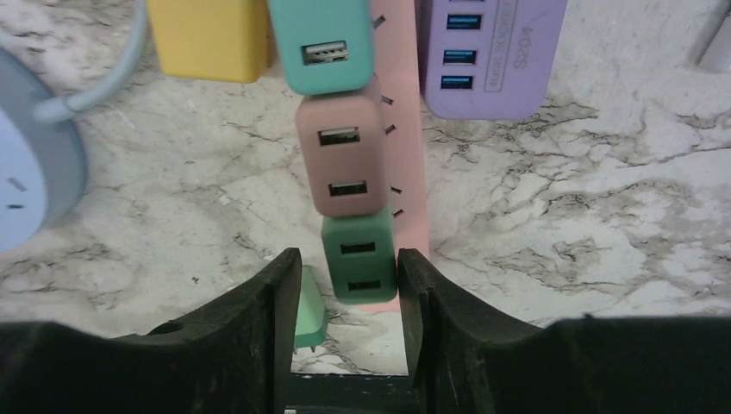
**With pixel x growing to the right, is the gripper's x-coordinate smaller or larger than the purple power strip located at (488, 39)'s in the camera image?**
smaller

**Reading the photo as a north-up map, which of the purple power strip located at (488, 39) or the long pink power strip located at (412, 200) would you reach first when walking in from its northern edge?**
the purple power strip

